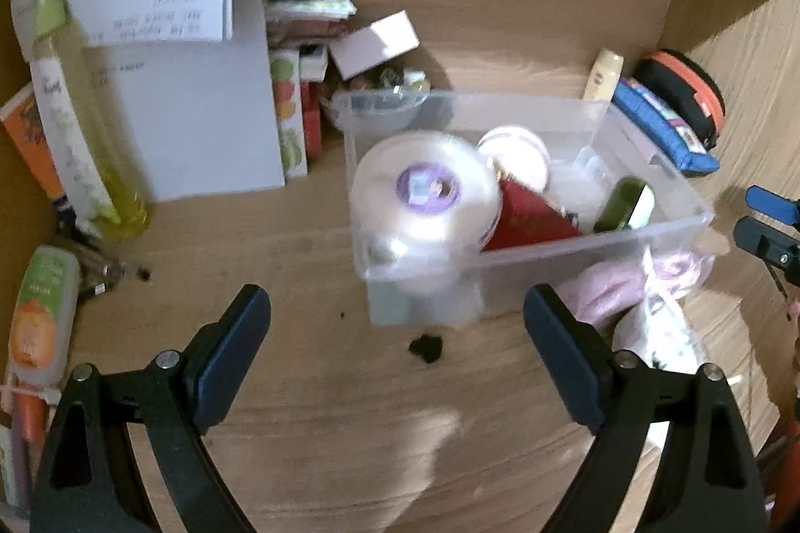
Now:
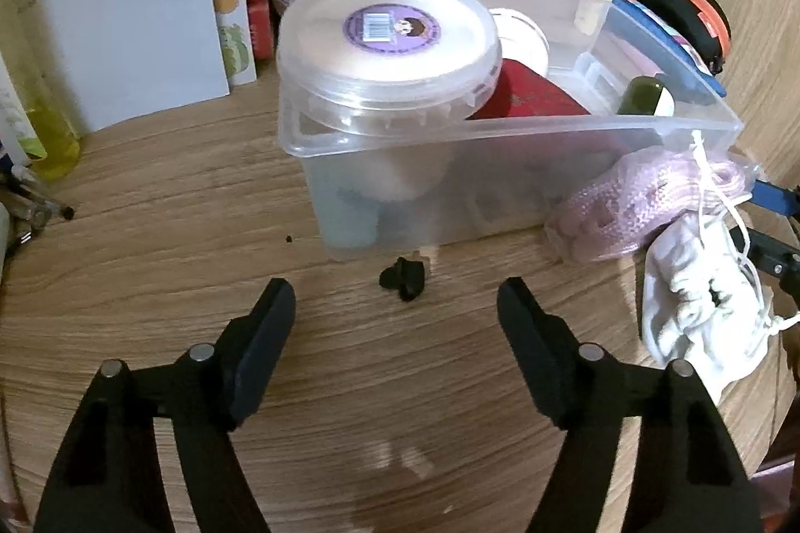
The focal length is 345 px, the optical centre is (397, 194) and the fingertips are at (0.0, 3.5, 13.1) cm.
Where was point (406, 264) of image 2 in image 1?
[428, 338]
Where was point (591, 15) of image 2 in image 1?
[591, 114]
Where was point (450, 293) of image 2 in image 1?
[461, 357]
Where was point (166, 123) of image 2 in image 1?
[229, 205]
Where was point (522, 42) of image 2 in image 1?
[525, 161]
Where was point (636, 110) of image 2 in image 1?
[622, 204]
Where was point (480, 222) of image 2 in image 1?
[485, 309]
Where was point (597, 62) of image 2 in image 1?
[595, 156]
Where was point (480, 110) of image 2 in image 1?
[485, 246]
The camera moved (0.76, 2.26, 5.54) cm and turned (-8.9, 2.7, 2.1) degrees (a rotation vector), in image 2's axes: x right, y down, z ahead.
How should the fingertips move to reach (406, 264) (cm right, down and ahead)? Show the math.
Same point in image 1: (428, 338)
Lens distortion: too large to triangulate
Depth by eye ≈ 13.9 cm
Right of the camera = (x - centre x) · depth / focal length = (406 - 397) · 13.9 / 345 = 0.4 cm
Down from the camera = (y - centre y) · depth / focal length = (264 - 194) · 13.9 / 345 = 2.8 cm
Offset = (right, down, depth) - fingertips = (0.4, 2.8, 13.9) - (0.0, 3.5, 13.1) = (0.4, -0.7, 0.8) cm
Is that point where the fingertips would close? maybe
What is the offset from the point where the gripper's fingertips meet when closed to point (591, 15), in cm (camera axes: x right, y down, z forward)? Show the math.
Same point in image 1: (591, 114)
Lens distortion: too large to triangulate
Depth by eye ≈ 23.1 cm
Right of the camera ≈ 16.5 cm
Down from the camera ≈ -15.3 cm
Offset = (right, down, depth) - fingertips = (16.5, -15.3, 23.1) - (0.0, 3.5, 13.1) = (16.5, -18.8, 10.0) cm
Is that point where the fingertips would close? no
